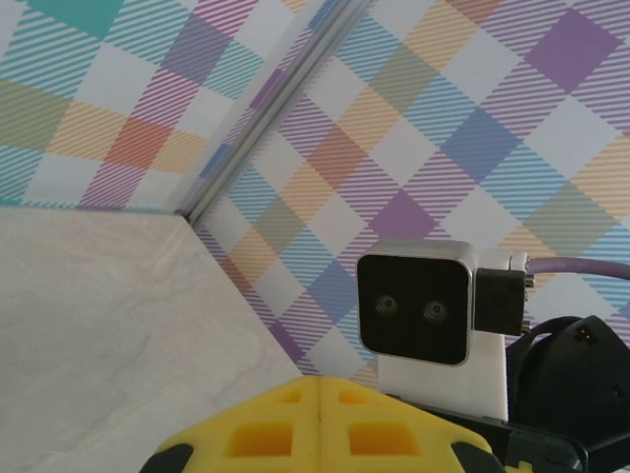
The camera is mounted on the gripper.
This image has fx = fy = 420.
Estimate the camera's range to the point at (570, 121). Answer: ~60.0 cm
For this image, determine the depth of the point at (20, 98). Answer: ~49.3 cm
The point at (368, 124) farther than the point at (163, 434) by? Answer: ~28.1 cm
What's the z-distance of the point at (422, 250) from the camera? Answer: ~15.2 cm
